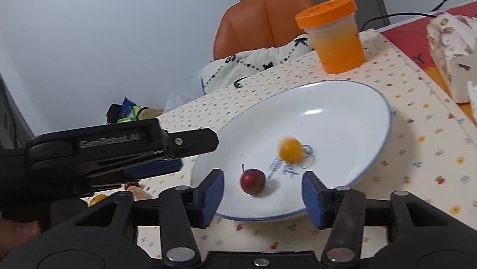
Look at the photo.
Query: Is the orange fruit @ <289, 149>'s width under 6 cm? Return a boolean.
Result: True
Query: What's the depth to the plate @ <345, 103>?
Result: Approx. 29.0 cm.
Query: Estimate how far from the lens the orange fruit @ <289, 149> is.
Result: Approx. 26.3 cm.
